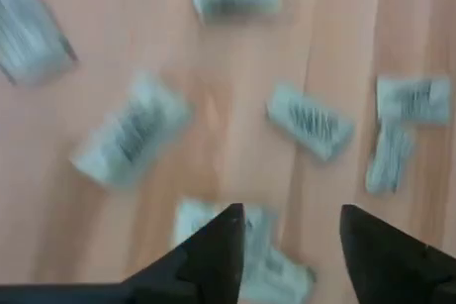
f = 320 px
If the green-white packet near 122,149 had been mistakenly moved to exactly where the pale green packet near 322,130 is, which way would it need to go back in the image, right or left?
Left
Which of the green-white packet near 122,149 or the pale green packet near 322,130 could be slid left, as the camera sees it, without getting any closer to the other?
The green-white packet
